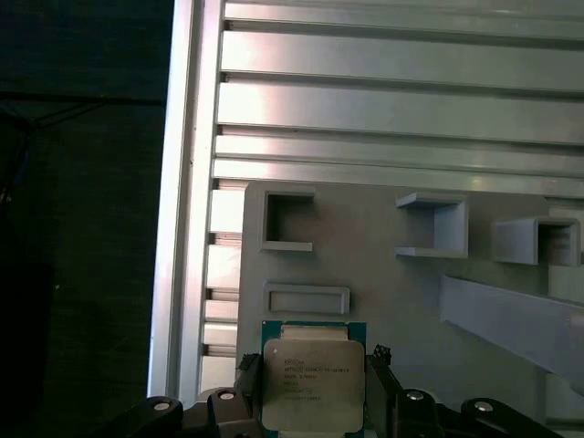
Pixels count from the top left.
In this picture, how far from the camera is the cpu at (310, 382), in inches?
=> 6.0
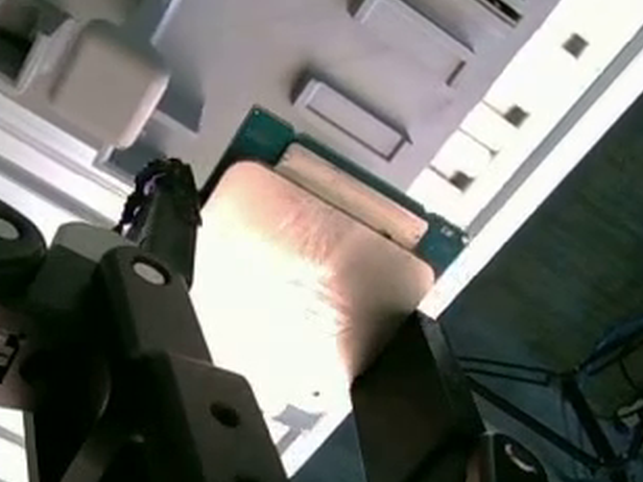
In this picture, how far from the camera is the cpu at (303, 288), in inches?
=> 5.9
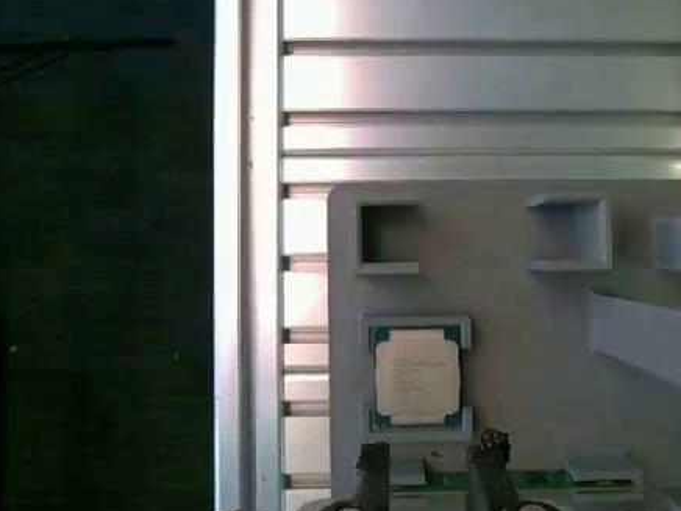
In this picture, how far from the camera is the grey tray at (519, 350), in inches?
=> 13.0
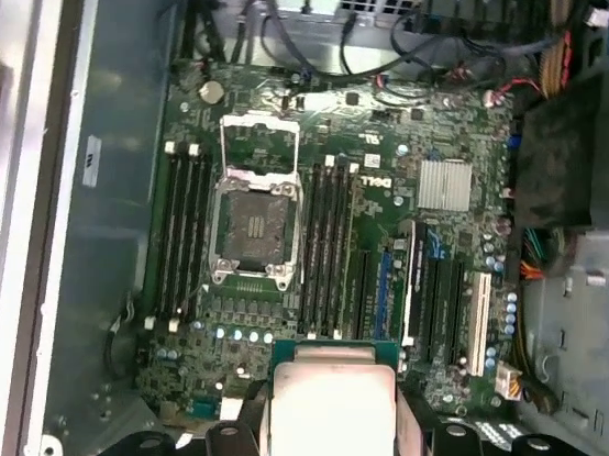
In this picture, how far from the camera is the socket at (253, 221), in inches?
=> 14.8
